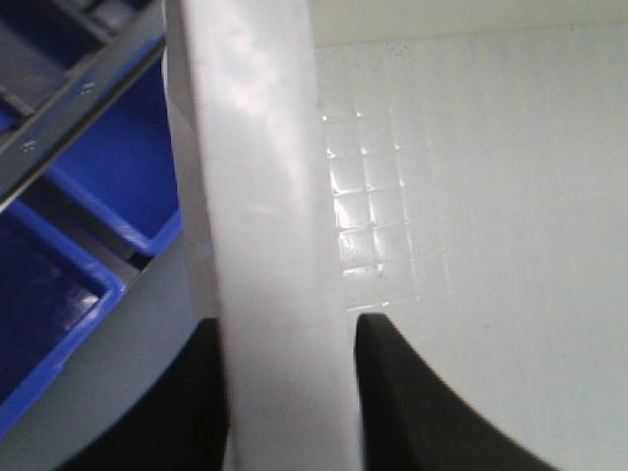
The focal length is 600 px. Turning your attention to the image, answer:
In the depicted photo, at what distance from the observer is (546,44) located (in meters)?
0.323

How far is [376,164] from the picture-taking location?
0.298 metres

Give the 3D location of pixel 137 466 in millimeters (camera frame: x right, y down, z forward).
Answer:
(-20, 27, 71)

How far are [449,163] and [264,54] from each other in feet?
0.755

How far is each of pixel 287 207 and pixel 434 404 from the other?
35 mm

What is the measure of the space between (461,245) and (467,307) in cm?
3.2

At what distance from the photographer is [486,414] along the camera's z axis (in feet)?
0.951

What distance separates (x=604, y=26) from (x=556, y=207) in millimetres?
100

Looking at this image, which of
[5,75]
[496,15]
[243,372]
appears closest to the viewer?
[243,372]

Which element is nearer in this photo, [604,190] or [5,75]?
[604,190]

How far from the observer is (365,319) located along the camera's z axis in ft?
0.381

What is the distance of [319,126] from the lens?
0.092m

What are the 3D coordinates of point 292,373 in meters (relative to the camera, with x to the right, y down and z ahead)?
(-0.003, 0.020, 0.089)

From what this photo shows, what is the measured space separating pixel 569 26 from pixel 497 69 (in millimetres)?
40

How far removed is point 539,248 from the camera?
318mm

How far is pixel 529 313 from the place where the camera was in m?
0.314

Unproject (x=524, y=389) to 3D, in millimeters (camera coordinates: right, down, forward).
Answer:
(101, 74, 302)

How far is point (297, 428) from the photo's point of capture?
0.291 feet

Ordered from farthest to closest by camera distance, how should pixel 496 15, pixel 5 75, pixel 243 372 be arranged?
1. pixel 5 75
2. pixel 496 15
3. pixel 243 372

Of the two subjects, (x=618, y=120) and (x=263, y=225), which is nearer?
(x=263, y=225)

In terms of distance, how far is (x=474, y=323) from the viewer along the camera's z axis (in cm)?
30.0

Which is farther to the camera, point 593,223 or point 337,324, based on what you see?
point 593,223

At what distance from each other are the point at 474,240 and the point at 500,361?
0.060 meters
